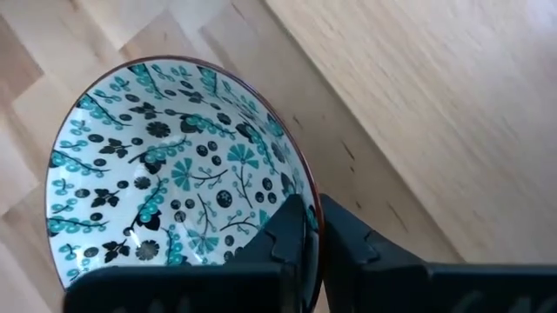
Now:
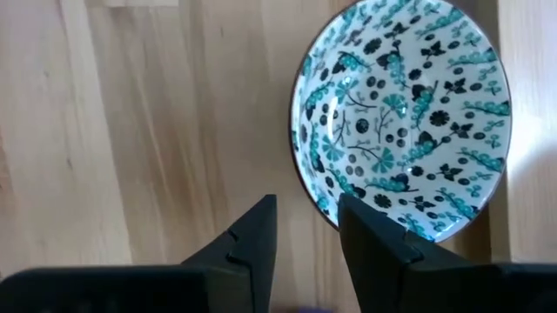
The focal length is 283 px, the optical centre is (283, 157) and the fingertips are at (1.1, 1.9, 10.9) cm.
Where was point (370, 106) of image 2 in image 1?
[221, 173]
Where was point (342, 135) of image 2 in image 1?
[209, 220]
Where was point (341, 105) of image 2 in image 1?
[192, 190]
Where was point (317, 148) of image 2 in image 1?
[181, 250]
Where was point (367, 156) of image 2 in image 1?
[245, 230]
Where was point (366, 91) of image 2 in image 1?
[204, 161]
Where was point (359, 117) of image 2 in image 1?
[216, 192]
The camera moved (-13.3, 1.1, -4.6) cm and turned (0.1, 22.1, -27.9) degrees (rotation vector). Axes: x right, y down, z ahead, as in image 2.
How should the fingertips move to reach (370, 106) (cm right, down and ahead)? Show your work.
Match in image 1: (221, 173)
Lens distortion: small
With the camera's turn undone = (221, 173) rotated by (-0.1, -22.1, 27.9) degrees = (93, 110)
Shift in x = 93 - 370 = -277 px
Pixels from centre = 93 - 283 = -190 px
Depth = (focal length * move right - pixels from centre * move ahead) / shift = (283 * (-13.3) - (-190) * (-4.6)) / (-277) = (-3763.9 - 874) / (-277) = -4637.9 / (-277) = 16.7 cm
Right of the camera = (x - centre x) * depth / focal length = (370 - 283) * 16.7 / 283 = 5.1 cm
Down from the camera = (y - centre y) * depth / focal length = (106 - 157) * 16.7 / 283 = -3.0 cm
From the fingertips = (right, down, depth) - fingertips = (5.1, -3.0, 16.7) - (1.1, 1.9, 10.9) = (4.0, -4.9, 5.8) cm
Would the fingertips close on that exact spot? no
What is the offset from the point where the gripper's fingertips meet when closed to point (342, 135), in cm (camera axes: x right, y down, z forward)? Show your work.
Match in image 1: (209, 220)
Lens distortion: small
With the camera's turn undone = (209, 220) rotated by (-0.1, -22.1, 27.9) degrees = (48, 153)
Shift in x = 48 - 342 = -294 px
Pixels from centre = 48 - 283 = -235 px
Depth = (focal length * move right - pixels from centre * move ahead) / shift = (283 * (-13.3) - (-235) * (-4.6)) / (-294) = (-3763.9 - 1081) / (-294) = -4844.9 / (-294) = 16.5 cm
Right of the camera = (x - centre x) * depth / focal length = (342 - 283) * 16.5 / 283 = 3.4 cm
Down from the camera = (y - centre y) * depth / focal length = (135 - 157) * 16.5 / 283 = -1.3 cm
From the fingertips = (right, down, depth) - fingertips = (3.4, -1.3, 16.5) - (1.1, 1.9, 10.9) = (2.3, -3.2, 5.6) cm
Would the fingertips close on that exact spot? no
